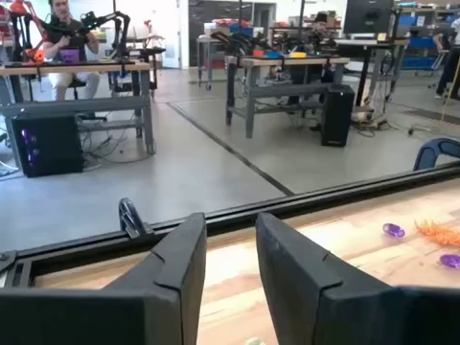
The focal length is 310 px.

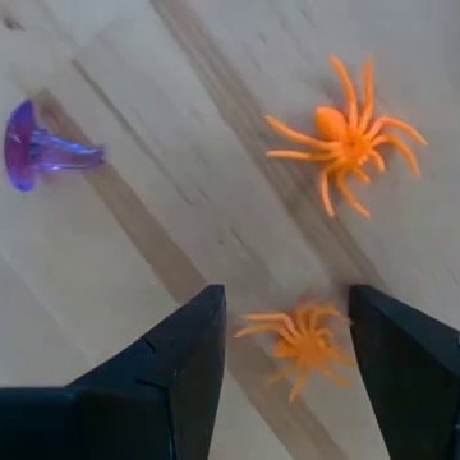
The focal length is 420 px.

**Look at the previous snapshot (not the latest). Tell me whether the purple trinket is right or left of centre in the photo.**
right

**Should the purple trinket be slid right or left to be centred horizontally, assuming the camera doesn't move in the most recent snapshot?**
right

